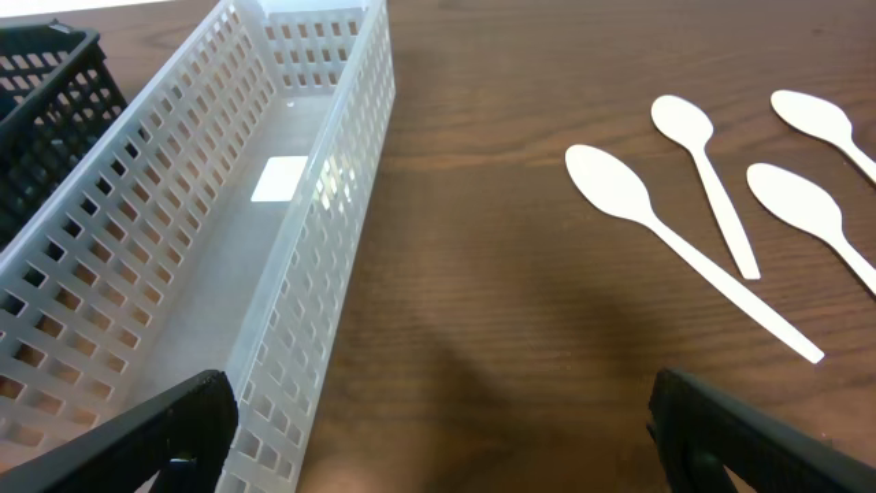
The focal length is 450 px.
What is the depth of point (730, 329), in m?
0.22
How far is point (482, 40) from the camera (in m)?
0.42
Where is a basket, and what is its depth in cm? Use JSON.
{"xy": [171, 280], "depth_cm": 27.2}
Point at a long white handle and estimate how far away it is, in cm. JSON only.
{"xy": [731, 288], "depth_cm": 23.4}
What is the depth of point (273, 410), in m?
0.17
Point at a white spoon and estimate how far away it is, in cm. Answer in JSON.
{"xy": [607, 180], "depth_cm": 29.1}
